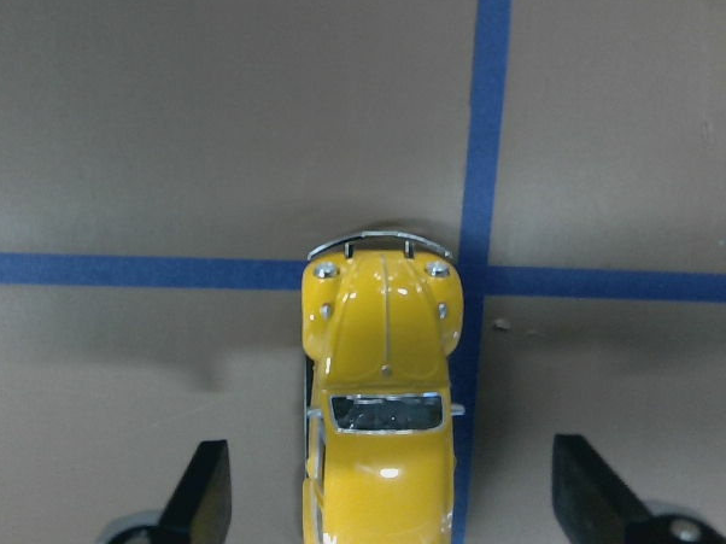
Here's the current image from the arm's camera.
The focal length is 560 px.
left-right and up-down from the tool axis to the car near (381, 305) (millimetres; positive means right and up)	(-2, 44)
